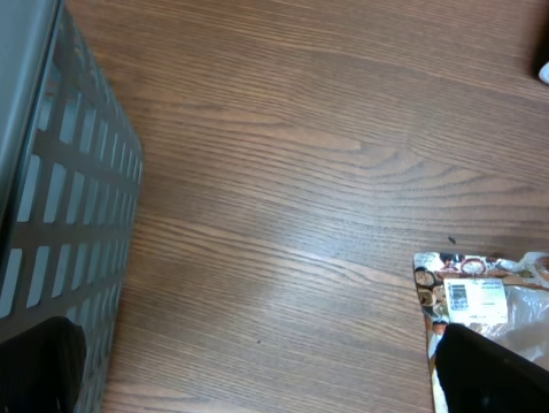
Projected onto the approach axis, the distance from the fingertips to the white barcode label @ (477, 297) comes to 22.5 centimeters.
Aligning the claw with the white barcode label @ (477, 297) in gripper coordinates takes 22.0 centimeters to the right and 17.1 centimeters down.
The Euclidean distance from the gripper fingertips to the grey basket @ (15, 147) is 8.4 centimeters.
